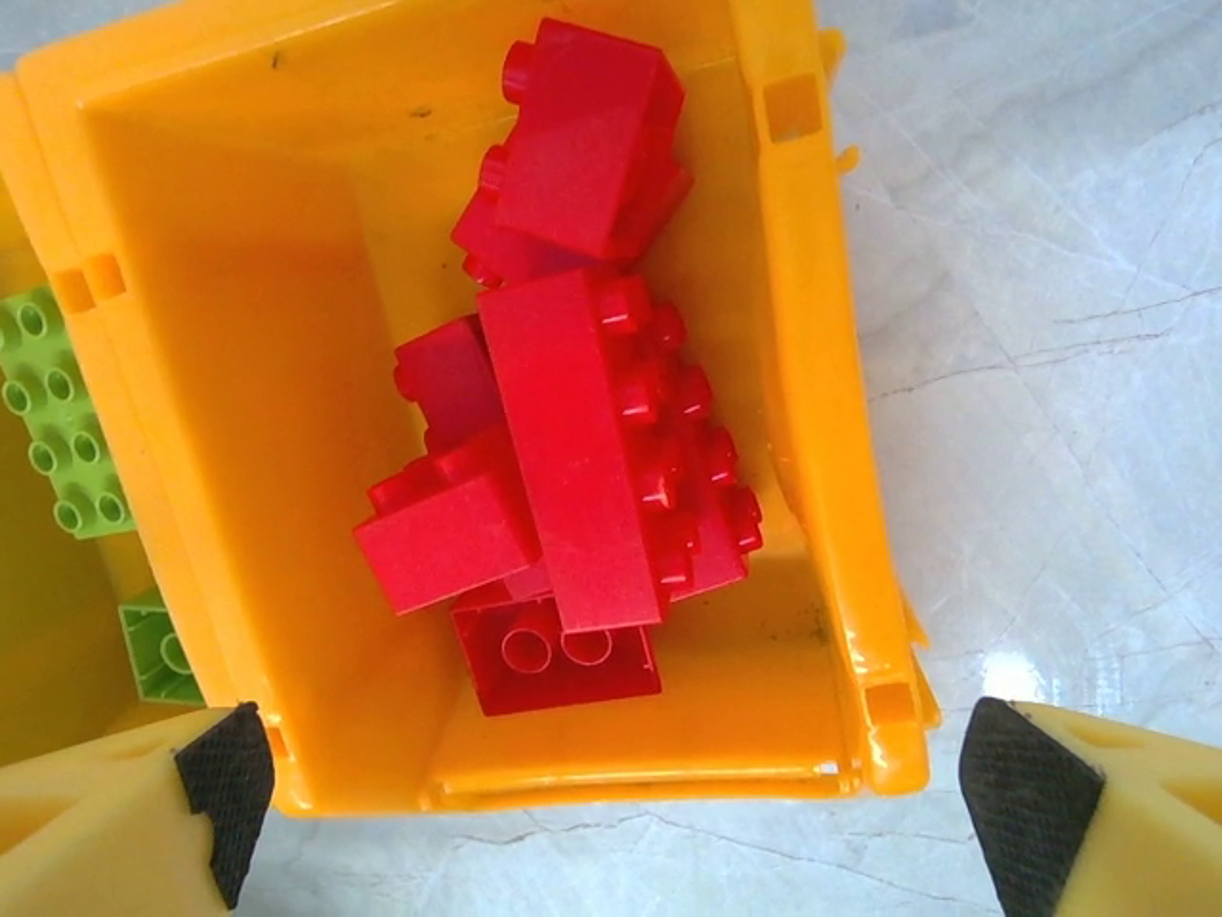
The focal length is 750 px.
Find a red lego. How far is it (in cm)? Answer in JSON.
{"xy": [451, 530], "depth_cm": 13.7}
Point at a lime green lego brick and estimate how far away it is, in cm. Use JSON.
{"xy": [159, 660], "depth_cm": 22.2}
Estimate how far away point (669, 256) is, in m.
0.177
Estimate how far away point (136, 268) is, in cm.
12.4
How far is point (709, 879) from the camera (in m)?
0.230
